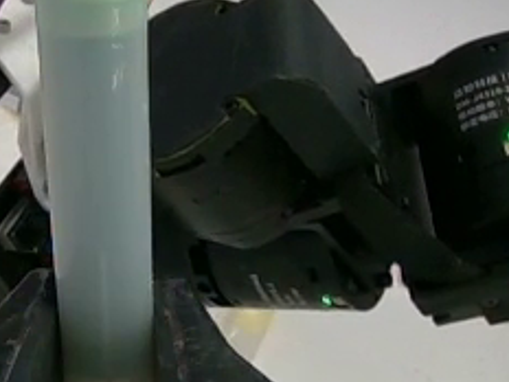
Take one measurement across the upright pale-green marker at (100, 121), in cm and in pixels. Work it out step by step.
Actual size ~ 1.4 cm
Opposite edges: (40, 122), (148, 121)
Apparent size = sqrt((148 - 40)**2 + (122 - 121)**2) = 108 px
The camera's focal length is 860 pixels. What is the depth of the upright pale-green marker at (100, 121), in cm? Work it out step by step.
Distance = focal length * actual size / apparent size = 860 * 1.4 / 108 = 11.1 cm
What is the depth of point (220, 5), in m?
0.236
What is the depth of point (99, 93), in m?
0.104
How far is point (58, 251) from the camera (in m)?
0.117
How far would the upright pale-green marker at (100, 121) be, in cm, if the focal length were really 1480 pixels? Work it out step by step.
Distance = focal length * actual size / apparent size = 1480 * 1.4 / 108 = 19.2 cm
